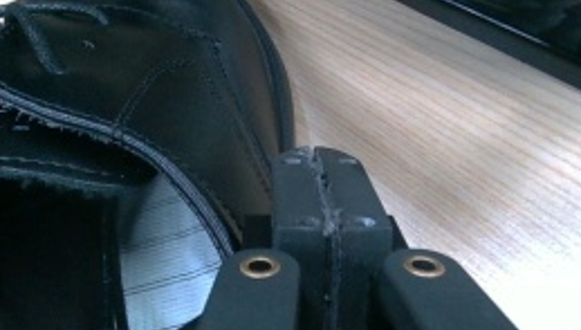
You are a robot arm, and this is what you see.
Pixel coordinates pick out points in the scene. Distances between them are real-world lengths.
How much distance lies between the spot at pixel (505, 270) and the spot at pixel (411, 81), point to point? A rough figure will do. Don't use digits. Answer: eight centimetres
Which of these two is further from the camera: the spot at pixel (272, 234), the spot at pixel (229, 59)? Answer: the spot at pixel (229, 59)
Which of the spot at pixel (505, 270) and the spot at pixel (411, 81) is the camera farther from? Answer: the spot at pixel (411, 81)
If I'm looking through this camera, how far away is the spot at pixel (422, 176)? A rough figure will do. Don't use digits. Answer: seventeen centimetres
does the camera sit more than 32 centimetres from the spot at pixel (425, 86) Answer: no
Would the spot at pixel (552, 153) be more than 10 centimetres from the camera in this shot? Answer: yes
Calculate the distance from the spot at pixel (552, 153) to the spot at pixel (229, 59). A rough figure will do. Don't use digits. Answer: eleven centimetres
